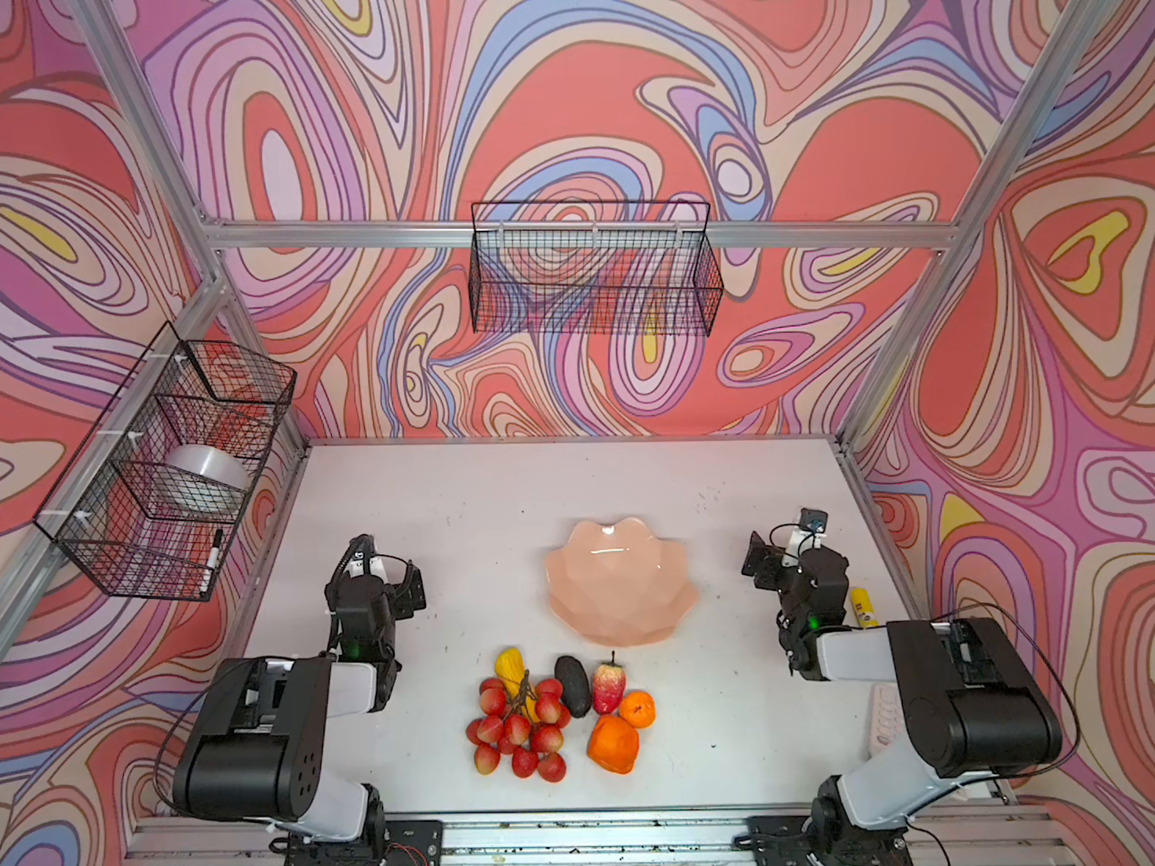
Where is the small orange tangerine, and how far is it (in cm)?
(637, 707), 83.2 cm
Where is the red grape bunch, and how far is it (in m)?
(506, 725), 0.791 m
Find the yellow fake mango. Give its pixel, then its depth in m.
(510, 664), 0.871 m
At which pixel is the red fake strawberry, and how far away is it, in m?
(609, 680), 0.853 m
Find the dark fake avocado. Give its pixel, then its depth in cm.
(577, 692), 84.5 cm
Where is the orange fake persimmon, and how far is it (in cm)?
(613, 740), 78.3 cm
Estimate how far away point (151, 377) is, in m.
0.780
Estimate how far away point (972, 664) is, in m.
0.535
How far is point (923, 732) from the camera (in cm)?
49.6
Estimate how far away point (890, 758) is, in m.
0.578
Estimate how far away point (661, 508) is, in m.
1.130
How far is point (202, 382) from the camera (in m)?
0.888
